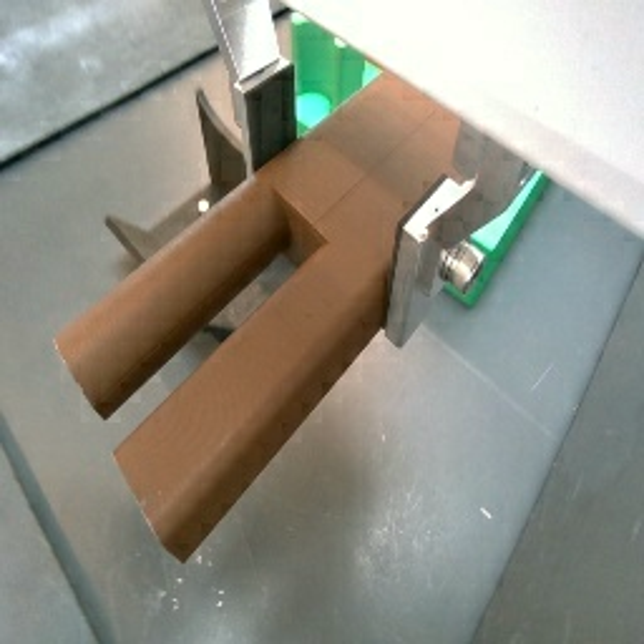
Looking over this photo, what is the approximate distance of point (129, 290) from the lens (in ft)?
0.405

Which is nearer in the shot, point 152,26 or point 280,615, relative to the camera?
point 280,615

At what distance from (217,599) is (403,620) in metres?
0.102

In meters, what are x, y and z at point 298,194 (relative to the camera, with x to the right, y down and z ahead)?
(-0.006, -0.033, 0.136)

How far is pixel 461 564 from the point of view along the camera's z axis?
224mm

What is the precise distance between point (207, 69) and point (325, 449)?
1.328 feet

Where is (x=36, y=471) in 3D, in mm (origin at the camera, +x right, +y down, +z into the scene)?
(-177, 72, 248)

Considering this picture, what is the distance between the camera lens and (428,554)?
0.227 metres

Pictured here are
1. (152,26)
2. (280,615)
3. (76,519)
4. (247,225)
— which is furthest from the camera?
(152,26)

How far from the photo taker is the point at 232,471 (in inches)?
3.98

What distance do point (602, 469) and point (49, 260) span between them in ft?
1.383

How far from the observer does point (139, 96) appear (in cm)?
45.9

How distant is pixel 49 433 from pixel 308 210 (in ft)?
0.765

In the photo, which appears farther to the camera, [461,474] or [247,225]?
[461,474]

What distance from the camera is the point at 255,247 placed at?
13.8 cm

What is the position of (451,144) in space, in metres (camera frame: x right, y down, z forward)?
(0.051, -0.049, 0.144)

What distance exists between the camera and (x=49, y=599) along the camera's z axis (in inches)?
7.83

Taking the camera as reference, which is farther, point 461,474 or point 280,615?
point 461,474

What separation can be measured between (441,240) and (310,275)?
0.039 m

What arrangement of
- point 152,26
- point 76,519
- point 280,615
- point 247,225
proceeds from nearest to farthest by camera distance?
point 247,225 < point 280,615 < point 76,519 < point 152,26

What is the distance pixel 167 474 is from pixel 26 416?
23.5 centimetres

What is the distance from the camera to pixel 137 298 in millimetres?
123

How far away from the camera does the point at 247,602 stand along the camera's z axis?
0.215 m
